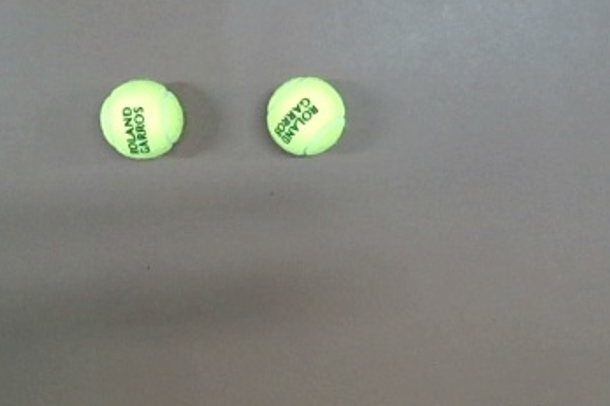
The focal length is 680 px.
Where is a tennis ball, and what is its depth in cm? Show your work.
Location: (139, 113)
Edge pixels: (114, 91), (170, 147)
Size in pixels = sqrt((170 - 114)^2 + (147 - 91)^2) = 79 px
True size: about 6.5 cm
Distance from the camera = focal length * true size / size in pixels = 680 * 6.5 / 79 = 55.9 cm
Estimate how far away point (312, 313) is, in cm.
65.7
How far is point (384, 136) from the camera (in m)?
0.634
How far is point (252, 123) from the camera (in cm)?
63.0
